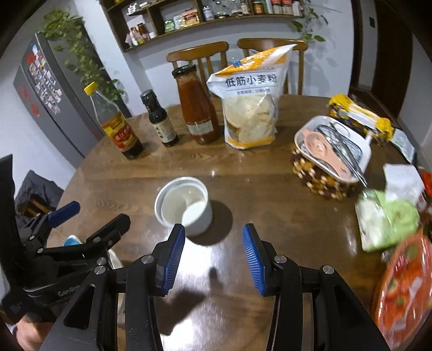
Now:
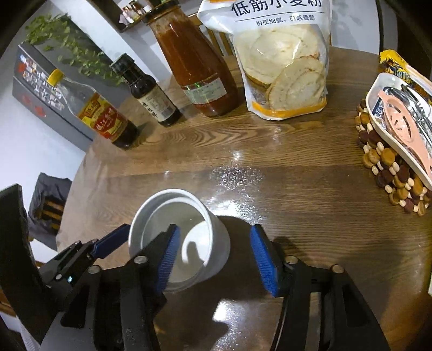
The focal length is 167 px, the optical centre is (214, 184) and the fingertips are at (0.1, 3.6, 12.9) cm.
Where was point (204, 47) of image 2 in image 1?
[205, 99]
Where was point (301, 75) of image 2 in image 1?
[257, 123]
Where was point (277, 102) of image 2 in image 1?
[242, 138]
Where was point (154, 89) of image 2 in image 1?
[166, 119]
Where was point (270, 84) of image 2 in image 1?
[239, 128]
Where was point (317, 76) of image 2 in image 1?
[266, 123]
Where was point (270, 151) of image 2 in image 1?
[236, 166]
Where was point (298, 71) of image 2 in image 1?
[255, 121]
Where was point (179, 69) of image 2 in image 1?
[187, 111]
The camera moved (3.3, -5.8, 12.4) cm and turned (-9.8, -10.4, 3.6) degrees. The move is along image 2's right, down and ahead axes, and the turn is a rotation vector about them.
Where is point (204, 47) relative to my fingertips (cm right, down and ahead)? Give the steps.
Same point in image 1: (205, 99)
Lens distortion: large, but it mostly cancels out here
With the camera's turn undone = (205, 99) rotated by (9.8, 10.4, -3.6) degrees = (229, 59)
Parallax in x = 229 - 204 = 25 px
Pixels from centre = 229 - 214 = 15 px
Depth = (focal length × move right - pixels from centre × move ahead) / parallax = (167 × 3.3 - 15 × 12.4) / 25 = (551.1 - 186) / 25 = 365.1 / 25 = 14.6 cm
Right of the camera ≈ -1.1 cm
Down from the camera ≈ -16.1 cm
From the fingertips = (right, down, depth) - fingertips = (-1.1, -16.1, 14.6) - (0.1, 3.6, 12.9) = (-1.2, -19.7, 1.7) cm
Between the fingers? no
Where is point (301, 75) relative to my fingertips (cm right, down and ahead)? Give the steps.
Same point in image 1: (257, 123)
Lens distortion: too large to triangulate
Depth ≈ 12.5 cm
Right of the camera ≈ 8.8 cm
Down from the camera ≈ -11.1 cm
From the fingertips = (right, down, depth) - fingertips = (8.8, -11.1, 12.5) - (0.1, 3.6, 12.9) = (8.7, -14.7, -0.4) cm
Between the fingers? no
